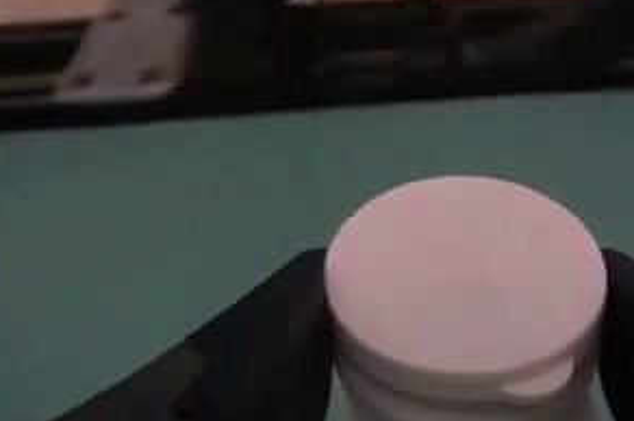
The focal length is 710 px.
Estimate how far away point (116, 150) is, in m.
0.299
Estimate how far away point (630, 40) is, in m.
0.290
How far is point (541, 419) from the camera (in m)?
0.088
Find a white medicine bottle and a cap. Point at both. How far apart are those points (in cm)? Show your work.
White medicine bottle: pixel (463, 335), depth ≈ 8.5 cm
Cap: pixel (459, 415), depth ≈ 8.6 cm
Offset in the image plane ≈ 1.0 cm
Depth offset = 8.6 - 8.5 = 0.1 cm
Distance = √(offset in the image plane² + depth offset²) = √(1.0² + 0.1²) = 1.0 cm
